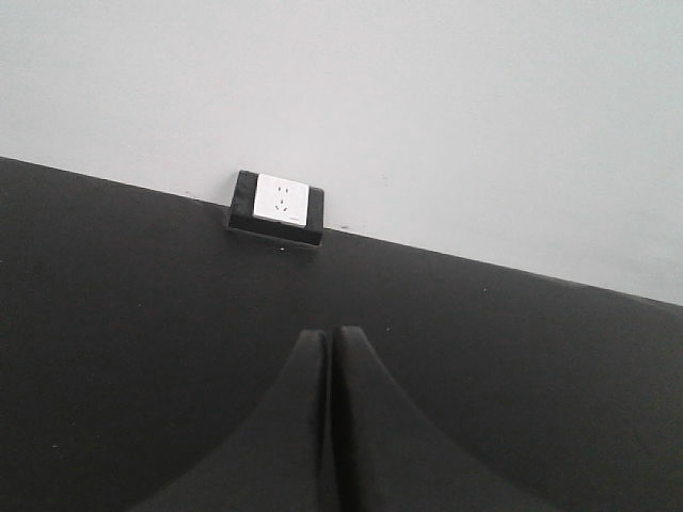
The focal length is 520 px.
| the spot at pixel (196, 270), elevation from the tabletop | 0.0 cm |
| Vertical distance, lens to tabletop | 32.1 cm |
